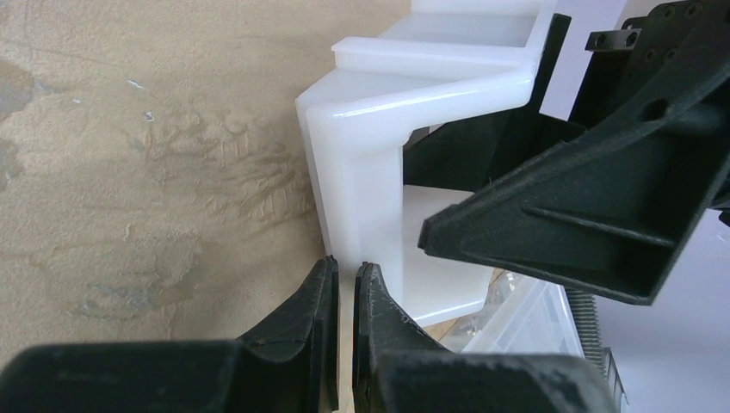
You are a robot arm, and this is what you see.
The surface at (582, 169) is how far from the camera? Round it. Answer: 5 in
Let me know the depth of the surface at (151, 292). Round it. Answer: 5 in
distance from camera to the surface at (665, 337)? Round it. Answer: 21 in
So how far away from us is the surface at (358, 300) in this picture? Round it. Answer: 4 in
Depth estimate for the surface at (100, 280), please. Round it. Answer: 5 in
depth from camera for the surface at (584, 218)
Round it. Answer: 5 in
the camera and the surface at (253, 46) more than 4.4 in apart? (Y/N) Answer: Y
